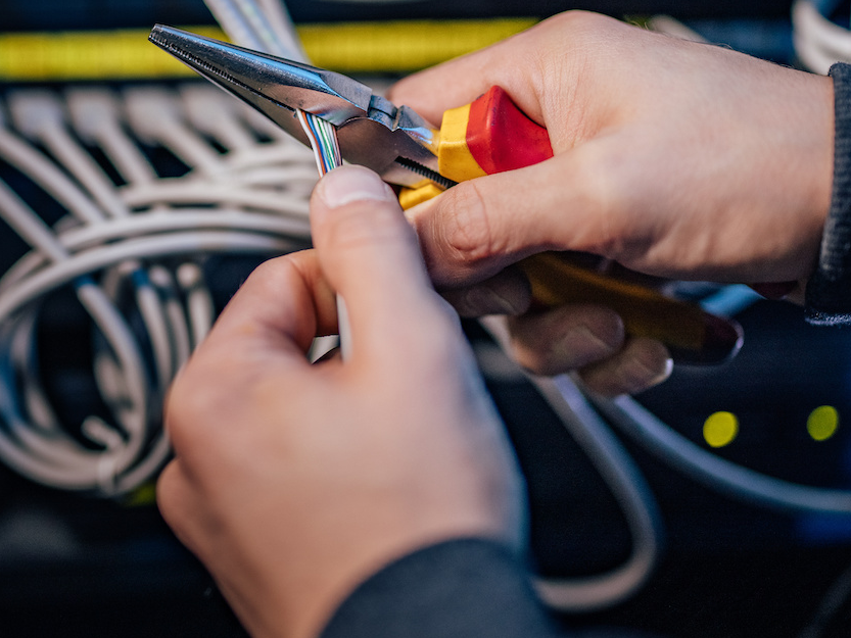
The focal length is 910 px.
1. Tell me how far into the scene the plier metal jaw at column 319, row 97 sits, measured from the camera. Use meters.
0.239 m
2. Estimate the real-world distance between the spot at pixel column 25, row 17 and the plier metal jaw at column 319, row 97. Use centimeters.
13.9 cm
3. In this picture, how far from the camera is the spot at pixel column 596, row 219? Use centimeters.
23.0 cm
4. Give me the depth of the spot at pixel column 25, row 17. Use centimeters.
31.5 cm
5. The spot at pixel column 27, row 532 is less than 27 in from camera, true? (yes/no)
yes
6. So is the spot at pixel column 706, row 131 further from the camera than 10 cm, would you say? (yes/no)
yes
